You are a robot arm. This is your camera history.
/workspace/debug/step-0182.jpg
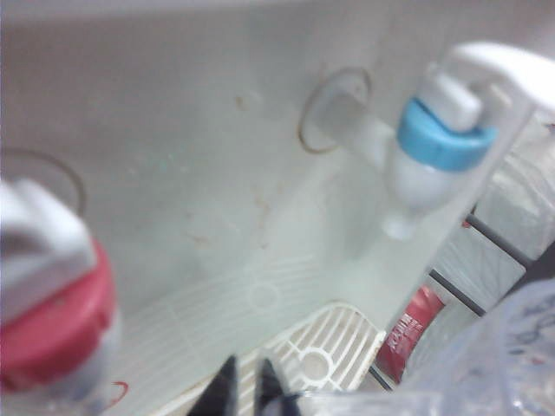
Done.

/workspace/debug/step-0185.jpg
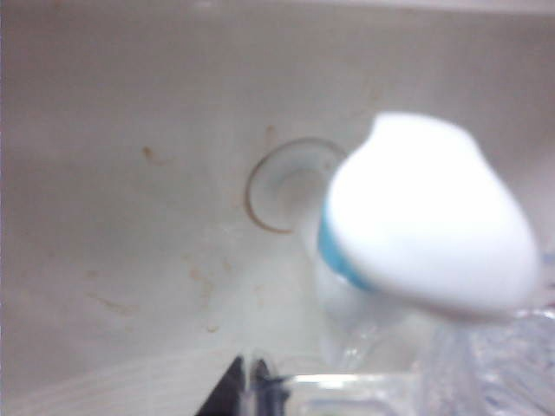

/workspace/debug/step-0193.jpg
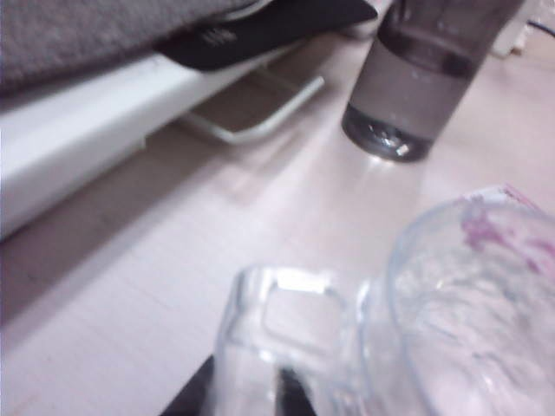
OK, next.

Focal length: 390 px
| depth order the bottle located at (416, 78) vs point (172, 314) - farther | bottle located at (416, 78) |
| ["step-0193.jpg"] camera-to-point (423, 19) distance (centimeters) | 22.3 |
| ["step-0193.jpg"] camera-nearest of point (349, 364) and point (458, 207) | point (349, 364) |
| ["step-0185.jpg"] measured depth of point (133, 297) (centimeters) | 12.0 |
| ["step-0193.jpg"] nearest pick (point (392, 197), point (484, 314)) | point (484, 314) |
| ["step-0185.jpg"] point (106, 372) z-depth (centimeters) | 13.7 |
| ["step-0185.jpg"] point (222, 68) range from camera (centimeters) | 8.9 |
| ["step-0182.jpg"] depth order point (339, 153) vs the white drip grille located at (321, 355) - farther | white drip grille located at (321, 355) |
